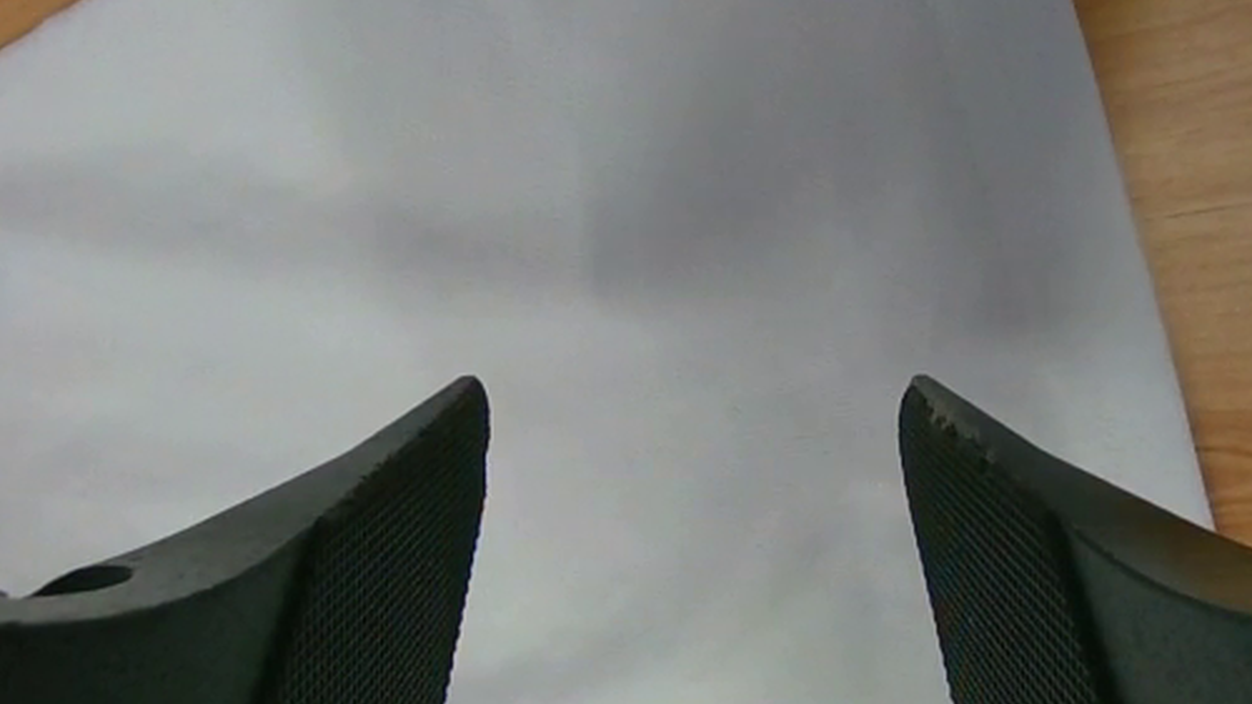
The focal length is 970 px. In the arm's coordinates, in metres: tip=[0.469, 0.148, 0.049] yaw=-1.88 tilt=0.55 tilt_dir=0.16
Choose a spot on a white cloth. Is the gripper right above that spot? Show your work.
White cloth: pixel (632, 78)
Where the gripper would land: (739, 330)
Error right in the image: about -0.018 m
Error up in the image: about 0.045 m
Image right, in the arm's axes = (cos(yaw), sin(yaw)) = (cos(-1.88), sin(-1.88)) = (-0.304, -0.953)
Image up, in the arm's axes = (-sin(yaw), cos(yaw)) = (0.953, -0.304)
Move = error right * image right + error up * image up = -0.018 * (-0.304, -0.953) + 0.045 * (0.953, -0.304) = (0.048, 0.003) m
New position = tip + move = (0.469, 0.148) + (0.048, 0.003) = (0.517, 0.151) m
Length of the move = sqrt(0.048^2 + 0.003^2) = 0.048 m
Lined up (within 0.02 m)? 0.048 >= 0.02, so no
